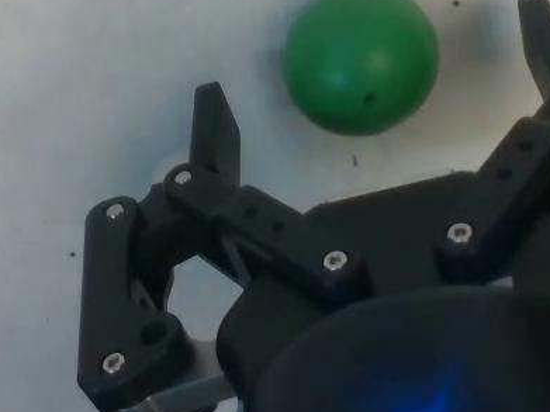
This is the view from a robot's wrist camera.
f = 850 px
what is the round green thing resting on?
It's resting on a pale, whitish surface.
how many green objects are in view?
just one
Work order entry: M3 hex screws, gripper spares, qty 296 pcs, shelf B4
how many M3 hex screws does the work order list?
296 pcs
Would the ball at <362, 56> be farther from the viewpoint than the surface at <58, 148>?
No
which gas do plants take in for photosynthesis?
carbon dioxide
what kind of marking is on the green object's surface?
a small dark spot
